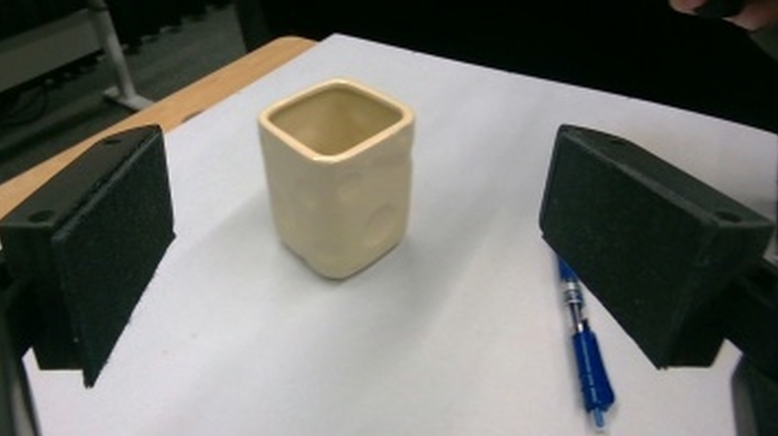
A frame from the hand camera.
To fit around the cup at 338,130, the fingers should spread 3.7in.
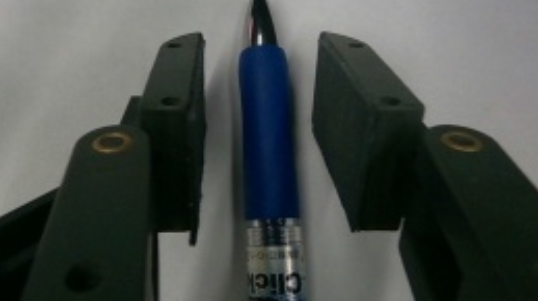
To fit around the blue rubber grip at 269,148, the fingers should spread 0.4in.
